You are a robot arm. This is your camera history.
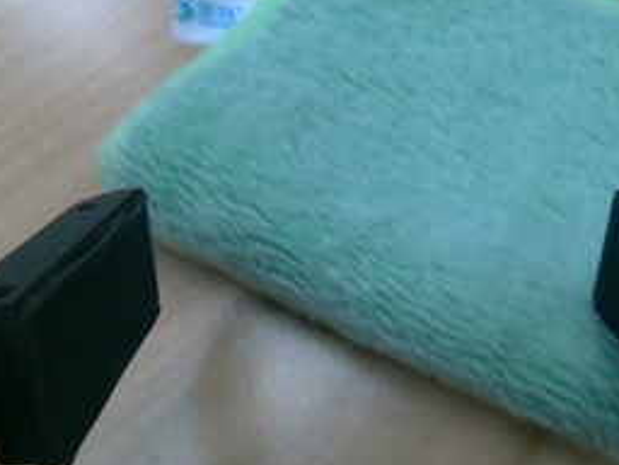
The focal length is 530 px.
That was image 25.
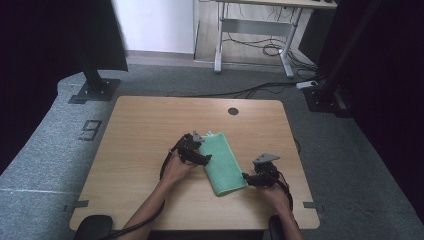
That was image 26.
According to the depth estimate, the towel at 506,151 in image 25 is 5.1 inches from the camera.
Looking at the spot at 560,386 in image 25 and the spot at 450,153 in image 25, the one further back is the spot at 450,153 in image 25.
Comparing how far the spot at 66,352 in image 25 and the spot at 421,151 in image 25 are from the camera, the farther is the spot at 421,151 in image 25.
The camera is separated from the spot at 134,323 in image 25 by 3.5 inches.
